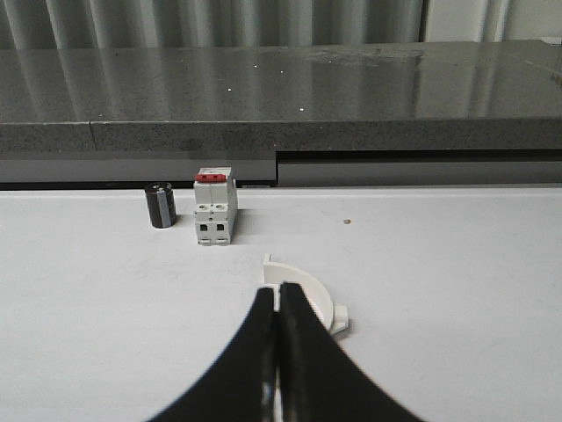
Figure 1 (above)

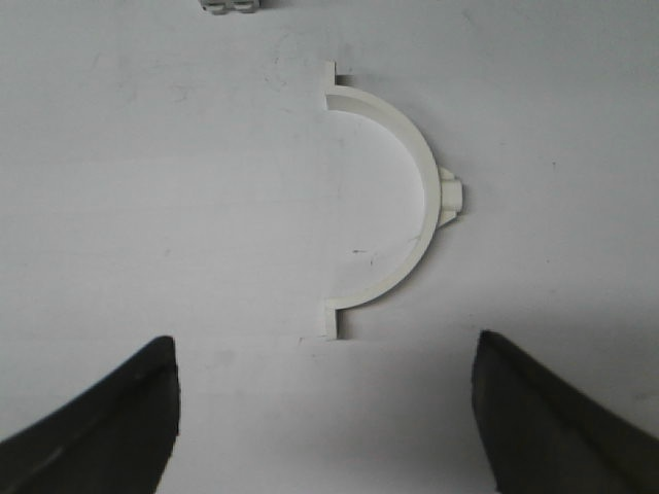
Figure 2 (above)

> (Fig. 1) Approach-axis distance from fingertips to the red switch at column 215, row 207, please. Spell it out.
Thirteen inches.
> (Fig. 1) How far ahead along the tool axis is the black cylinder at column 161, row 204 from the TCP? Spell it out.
Fourteen inches.
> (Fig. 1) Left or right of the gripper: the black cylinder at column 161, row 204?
Left.
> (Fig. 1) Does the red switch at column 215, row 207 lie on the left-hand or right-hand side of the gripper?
Left.
